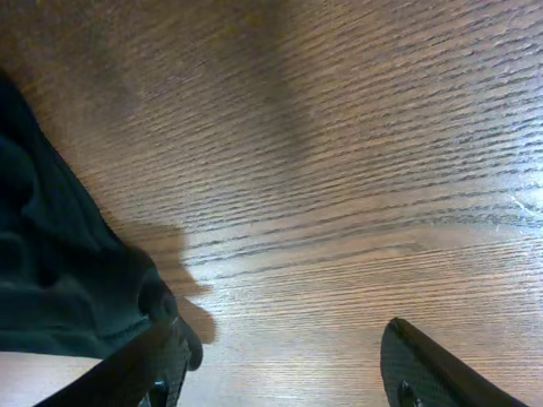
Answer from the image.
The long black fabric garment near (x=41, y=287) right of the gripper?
No

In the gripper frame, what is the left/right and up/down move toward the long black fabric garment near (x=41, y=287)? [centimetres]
left 11.5, down 3.8

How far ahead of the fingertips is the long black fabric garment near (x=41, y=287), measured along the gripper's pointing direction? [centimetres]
6.8

